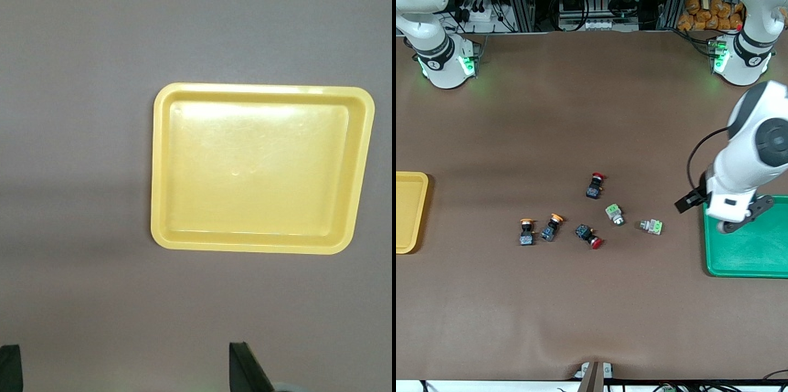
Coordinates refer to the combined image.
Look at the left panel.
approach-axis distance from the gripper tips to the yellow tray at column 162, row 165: 0.42m
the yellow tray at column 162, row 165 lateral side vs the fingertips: right
